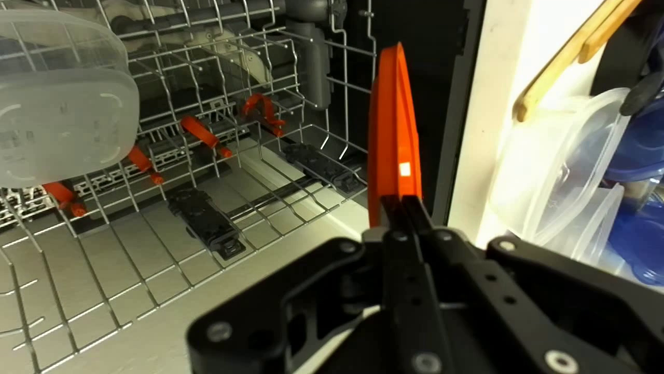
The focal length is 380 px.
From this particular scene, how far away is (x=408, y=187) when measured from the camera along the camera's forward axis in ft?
0.565

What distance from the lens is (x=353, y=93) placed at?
0.594 meters

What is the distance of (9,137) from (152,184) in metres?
0.234

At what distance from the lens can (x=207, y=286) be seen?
483mm

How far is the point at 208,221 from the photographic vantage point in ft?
1.741

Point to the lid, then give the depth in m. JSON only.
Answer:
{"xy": [392, 129], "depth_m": 0.182}

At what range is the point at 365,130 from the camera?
61.0 centimetres

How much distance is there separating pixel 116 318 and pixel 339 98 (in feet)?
1.425

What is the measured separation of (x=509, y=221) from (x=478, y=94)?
129 millimetres

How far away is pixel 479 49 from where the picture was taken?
332mm

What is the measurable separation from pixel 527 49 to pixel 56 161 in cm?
43.6

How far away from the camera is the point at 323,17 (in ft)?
1.754

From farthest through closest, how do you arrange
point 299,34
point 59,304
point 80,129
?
point 299,34 > point 59,304 > point 80,129

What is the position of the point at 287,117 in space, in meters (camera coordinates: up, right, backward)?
(0.125, -0.084, -0.672)

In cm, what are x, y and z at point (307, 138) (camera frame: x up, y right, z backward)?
(9.1, -5.0, -71.0)

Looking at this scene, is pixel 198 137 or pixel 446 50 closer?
pixel 446 50

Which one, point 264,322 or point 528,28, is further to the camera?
point 528,28

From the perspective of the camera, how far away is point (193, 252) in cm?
50.8
